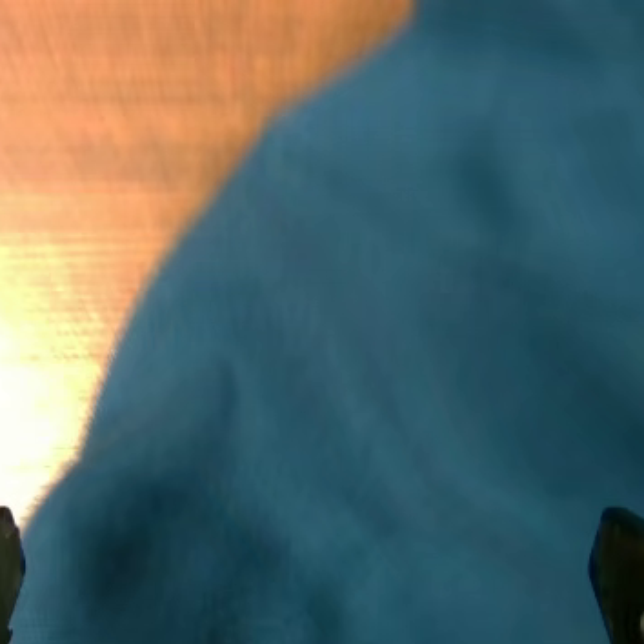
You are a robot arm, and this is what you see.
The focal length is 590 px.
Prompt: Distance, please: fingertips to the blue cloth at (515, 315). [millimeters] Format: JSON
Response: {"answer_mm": 106}

